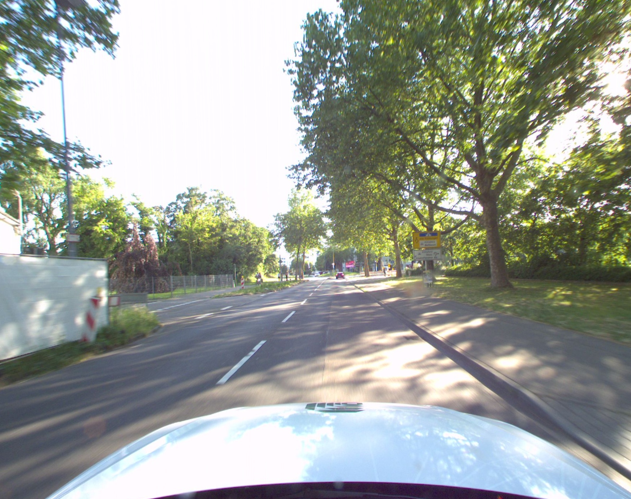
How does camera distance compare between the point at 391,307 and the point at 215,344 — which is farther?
the point at 391,307

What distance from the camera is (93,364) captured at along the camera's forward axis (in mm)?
6401

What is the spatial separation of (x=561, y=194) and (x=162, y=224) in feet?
194

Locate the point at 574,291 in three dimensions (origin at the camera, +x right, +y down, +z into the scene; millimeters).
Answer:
(12527, 2015, 16258)

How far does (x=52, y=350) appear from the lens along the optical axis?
6879 mm

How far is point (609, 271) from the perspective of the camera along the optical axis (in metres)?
19.8

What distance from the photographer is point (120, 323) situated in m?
9.42

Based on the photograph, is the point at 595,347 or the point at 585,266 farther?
the point at 585,266

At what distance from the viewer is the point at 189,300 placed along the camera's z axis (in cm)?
2363

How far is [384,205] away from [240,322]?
922 inches

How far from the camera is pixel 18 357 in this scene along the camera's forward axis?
6.10 meters

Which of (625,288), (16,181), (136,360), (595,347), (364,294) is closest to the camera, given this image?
(595,347)

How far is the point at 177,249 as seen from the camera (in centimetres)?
6034

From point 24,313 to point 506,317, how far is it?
1090cm

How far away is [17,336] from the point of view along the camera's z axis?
632 centimetres

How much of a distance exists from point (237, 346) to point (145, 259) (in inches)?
1223

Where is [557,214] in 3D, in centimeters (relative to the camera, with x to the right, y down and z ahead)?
(2074, -292, 2920)

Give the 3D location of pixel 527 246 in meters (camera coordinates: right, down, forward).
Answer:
(19.74, -0.22, 31.71)

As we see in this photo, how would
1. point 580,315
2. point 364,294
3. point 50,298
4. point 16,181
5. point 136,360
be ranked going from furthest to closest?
point 364,294 > point 16,181 > point 580,315 > point 50,298 > point 136,360

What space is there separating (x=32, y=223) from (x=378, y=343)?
73.0 m

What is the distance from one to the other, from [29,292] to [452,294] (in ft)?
52.8

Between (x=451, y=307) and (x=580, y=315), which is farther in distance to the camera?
(x=451, y=307)

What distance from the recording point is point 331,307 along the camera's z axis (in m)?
14.6
